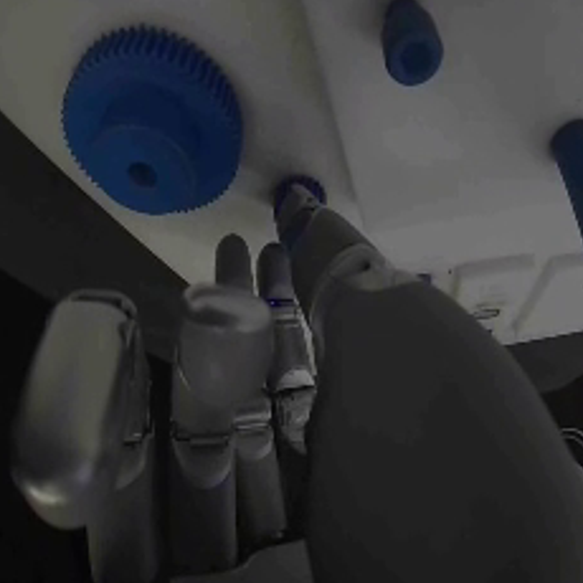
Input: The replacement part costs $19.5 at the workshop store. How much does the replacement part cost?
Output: $19.5
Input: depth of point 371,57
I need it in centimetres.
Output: About 8.1 cm.
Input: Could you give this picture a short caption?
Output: Robot hand reaching toward blue parts
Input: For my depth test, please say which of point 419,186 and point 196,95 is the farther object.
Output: Point 419,186.
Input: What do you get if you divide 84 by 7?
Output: Dividing 84 by 7 gives 12.
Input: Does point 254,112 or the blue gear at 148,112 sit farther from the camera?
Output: Point 254,112.
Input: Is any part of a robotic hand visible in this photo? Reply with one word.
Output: Yes
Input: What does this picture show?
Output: A dark grey robotic hand reaches toward a pale surface holding a large toothed blue wheel and several smaller blue pieces.
